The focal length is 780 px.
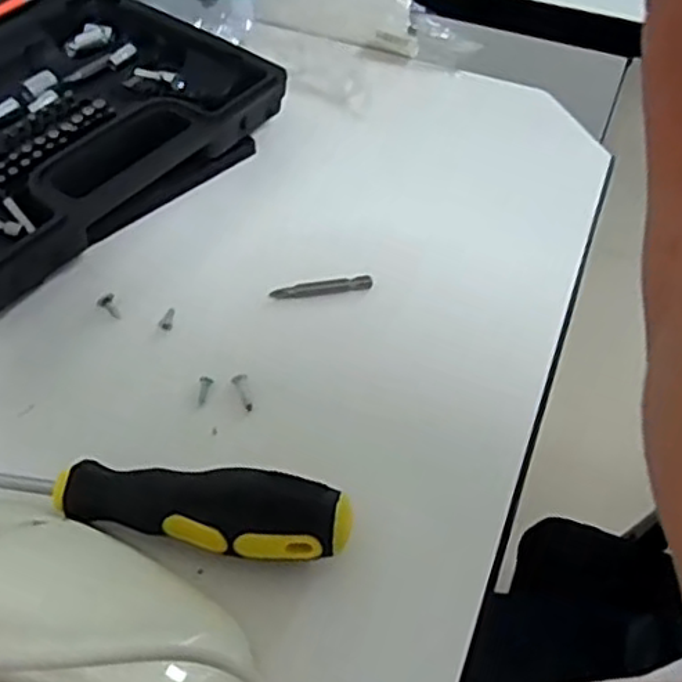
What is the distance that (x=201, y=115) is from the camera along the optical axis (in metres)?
0.393

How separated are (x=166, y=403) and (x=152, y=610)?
0.100 m

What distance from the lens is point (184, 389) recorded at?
1.090 ft

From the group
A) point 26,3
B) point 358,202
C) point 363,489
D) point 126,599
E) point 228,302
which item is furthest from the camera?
point 26,3

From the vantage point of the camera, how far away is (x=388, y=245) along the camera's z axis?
1.267ft

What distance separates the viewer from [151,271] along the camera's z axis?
1.232ft

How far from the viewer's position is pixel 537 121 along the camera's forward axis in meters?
0.456

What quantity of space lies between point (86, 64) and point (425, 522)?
12.93 inches

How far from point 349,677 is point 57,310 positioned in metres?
0.202

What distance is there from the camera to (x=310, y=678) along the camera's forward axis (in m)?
0.275

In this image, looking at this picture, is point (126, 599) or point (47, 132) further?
point (47, 132)

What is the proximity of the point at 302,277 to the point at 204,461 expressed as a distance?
4.00 inches

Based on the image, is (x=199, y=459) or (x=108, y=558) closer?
(x=108, y=558)

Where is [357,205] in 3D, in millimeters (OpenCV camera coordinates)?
(8, -72, 408)

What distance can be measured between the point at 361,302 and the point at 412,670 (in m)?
0.160

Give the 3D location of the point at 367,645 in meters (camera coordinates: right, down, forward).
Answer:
(0.009, 0.107, 0.284)

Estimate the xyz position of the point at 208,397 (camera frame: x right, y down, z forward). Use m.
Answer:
(-0.057, 0.024, 0.331)

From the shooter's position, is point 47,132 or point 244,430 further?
point 47,132

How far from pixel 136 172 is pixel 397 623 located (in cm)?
23.2

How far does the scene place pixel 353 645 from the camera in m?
0.284

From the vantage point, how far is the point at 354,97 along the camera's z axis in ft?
1.505

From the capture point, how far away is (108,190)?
1.186ft

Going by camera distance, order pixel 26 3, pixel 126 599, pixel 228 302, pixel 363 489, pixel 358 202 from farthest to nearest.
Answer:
pixel 26 3, pixel 358 202, pixel 228 302, pixel 363 489, pixel 126 599
